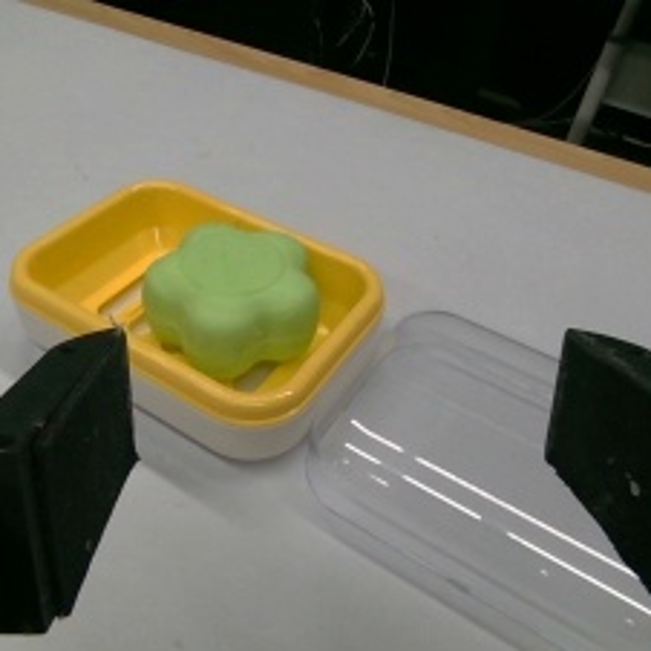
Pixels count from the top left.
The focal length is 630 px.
1. Does the green flower-shaped soap stretch wider than 0.11 meters? True or false?
False
2. distance camera the yellow soap dish
About 0.251 meters
